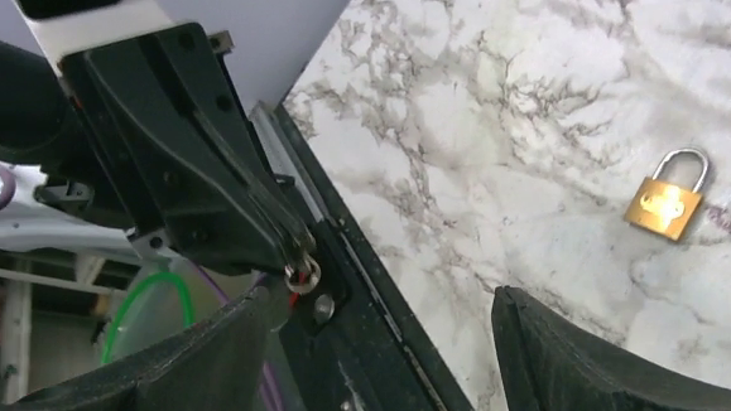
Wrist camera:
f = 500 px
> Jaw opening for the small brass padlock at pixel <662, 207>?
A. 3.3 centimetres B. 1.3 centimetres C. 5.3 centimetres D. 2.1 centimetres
A.
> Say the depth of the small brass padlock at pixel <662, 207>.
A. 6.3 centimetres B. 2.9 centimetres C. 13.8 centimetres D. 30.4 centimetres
D.
